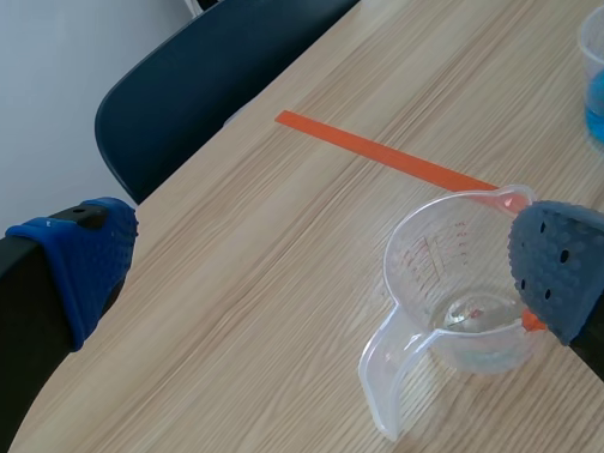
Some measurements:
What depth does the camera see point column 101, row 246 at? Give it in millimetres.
about 99 millimetres

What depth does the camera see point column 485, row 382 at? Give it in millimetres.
about 300 millimetres

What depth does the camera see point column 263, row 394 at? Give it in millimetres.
about 346 millimetres

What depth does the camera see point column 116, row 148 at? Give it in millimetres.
about 590 millimetres

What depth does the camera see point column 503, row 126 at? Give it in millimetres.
about 427 millimetres

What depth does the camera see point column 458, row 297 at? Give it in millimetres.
about 340 millimetres

